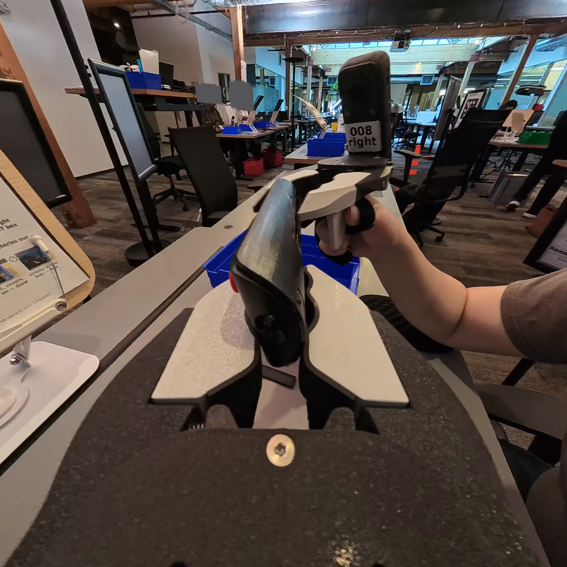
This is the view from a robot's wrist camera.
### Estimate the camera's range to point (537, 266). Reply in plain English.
Relative to the camera, point (537, 266) sits at a depth of 647 millimeters.

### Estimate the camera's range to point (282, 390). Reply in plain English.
Measured from the camera, point (282, 390) is 364 millimeters away.

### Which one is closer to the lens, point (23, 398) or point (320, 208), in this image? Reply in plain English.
Checking point (23, 398) against point (320, 208), the one with less depth is point (320, 208).

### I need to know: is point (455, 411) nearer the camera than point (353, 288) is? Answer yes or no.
yes

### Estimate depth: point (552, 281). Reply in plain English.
The distance from the camera to point (552, 281) is 292 millimeters.

